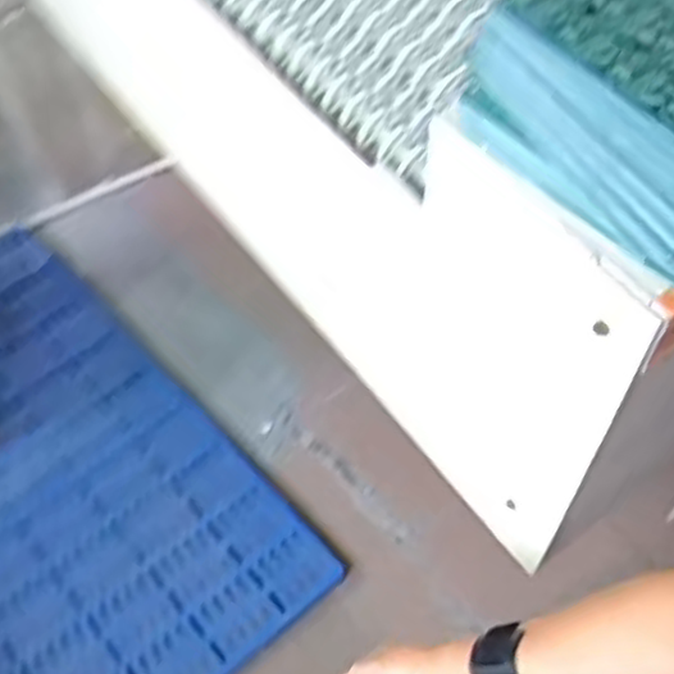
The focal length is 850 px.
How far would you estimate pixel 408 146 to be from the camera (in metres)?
0.68

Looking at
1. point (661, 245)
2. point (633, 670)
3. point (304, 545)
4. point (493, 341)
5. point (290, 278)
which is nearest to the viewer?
point (661, 245)

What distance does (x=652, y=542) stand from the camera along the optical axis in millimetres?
1352

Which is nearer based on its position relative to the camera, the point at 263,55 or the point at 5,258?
the point at 263,55

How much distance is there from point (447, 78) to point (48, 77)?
4.099ft

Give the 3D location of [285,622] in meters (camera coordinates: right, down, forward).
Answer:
(-0.082, 0.450, 1.322)

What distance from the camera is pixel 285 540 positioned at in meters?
1.40

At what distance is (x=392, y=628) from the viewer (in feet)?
4.38

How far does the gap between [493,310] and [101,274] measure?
4.229ft

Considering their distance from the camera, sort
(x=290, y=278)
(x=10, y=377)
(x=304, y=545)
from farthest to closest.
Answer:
(x=10, y=377) → (x=304, y=545) → (x=290, y=278)

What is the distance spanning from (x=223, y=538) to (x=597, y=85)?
1.13 m

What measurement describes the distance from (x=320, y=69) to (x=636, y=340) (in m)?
0.38

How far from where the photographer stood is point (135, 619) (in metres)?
1.34

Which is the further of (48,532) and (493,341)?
(48,532)

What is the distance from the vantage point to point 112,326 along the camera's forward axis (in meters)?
1.67

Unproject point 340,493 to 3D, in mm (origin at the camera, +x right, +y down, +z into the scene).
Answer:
(6, 272, 1461)

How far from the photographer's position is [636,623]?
1.564ft

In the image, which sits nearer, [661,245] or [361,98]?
[661,245]

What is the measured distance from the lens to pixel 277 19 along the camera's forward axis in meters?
0.77

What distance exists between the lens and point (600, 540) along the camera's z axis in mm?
1380

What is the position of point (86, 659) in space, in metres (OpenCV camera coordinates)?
(-0.386, 0.499, 1.317)

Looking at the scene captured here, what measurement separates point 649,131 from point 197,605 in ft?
3.73
